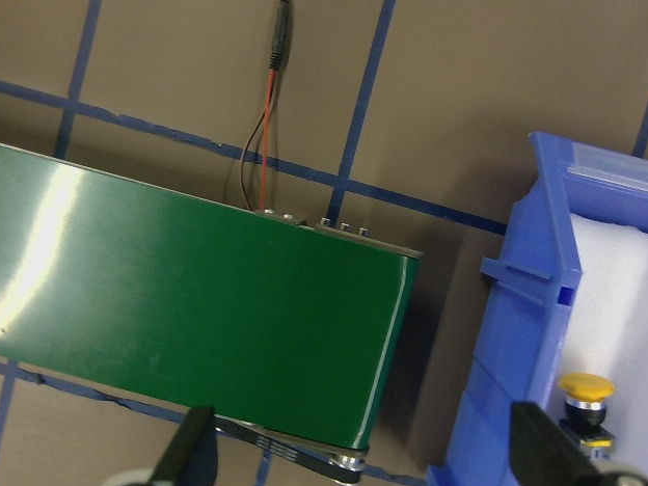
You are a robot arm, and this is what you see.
1. What is the depth value of the yellow button at (x=585, y=403) (cm)? Round it. Return JSON.
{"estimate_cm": 36}
2. What is the depth value of the spot at (x=318, y=353) (cm)? Round it. Return JSON.
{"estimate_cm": 35}
3. What is the depth value of the spot at (x=565, y=60) (cm)? Round it. Return JSON.
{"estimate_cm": 40}
